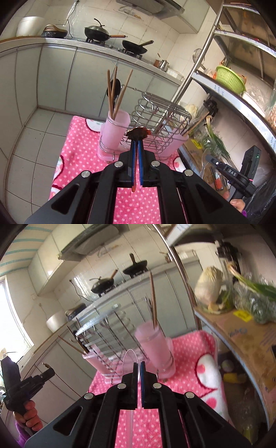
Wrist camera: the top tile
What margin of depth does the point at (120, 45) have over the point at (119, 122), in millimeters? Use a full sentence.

Behind the point at (119, 122), at a greater camera distance, sits the point at (120, 45), by 945 millimeters.

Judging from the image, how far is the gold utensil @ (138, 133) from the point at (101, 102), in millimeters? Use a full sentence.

Measured point to point, the gold utensil @ (138, 133) and the point at (101, 102) are 1024 millimeters apart.

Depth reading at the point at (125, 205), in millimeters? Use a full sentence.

Seen from the camera, the point at (125, 205) lies at a depth of 218 millimeters.

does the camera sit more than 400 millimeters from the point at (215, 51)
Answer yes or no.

yes

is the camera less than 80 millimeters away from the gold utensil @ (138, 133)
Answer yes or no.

no

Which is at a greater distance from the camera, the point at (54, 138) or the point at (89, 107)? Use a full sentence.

Comparing the point at (89, 107) and the point at (54, 138), the more distant object is the point at (89, 107).

